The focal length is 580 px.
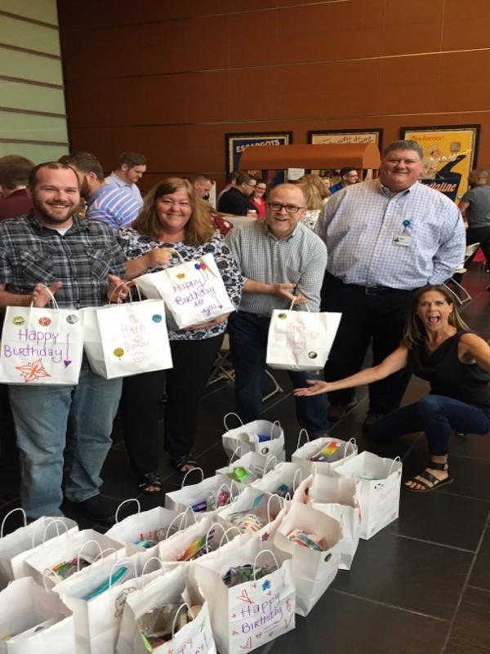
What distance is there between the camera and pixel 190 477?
2.84 m

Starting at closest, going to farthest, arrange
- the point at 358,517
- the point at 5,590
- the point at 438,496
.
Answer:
1. the point at 5,590
2. the point at 358,517
3. the point at 438,496

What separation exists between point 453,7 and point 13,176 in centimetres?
792

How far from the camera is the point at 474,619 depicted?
6.23ft

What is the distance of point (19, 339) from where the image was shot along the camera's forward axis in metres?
1.97

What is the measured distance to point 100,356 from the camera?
83.3 inches

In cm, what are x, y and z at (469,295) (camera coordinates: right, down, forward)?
(267, -37, 694)

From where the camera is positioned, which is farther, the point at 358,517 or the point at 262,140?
the point at 262,140

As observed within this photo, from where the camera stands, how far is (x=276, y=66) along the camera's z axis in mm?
9664

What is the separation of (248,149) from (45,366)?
6.28m

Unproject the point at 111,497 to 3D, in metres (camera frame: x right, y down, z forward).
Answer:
(-0.61, 0.78, 2.65)

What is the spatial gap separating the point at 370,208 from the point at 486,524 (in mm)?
1647

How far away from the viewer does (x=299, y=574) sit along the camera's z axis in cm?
186

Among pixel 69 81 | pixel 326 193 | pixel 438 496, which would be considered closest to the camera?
pixel 438 496

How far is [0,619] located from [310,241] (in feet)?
6.22

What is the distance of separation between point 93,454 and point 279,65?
8.78 meters

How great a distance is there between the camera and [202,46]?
1008cm

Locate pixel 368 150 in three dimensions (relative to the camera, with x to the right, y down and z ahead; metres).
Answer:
(1.41, -2.01, 6.65)

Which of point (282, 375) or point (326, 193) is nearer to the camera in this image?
point (282, 375)

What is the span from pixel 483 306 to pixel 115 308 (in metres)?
5.39

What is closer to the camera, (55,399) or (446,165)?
(55,399)

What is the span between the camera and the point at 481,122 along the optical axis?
8547mm

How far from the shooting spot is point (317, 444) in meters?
2.63
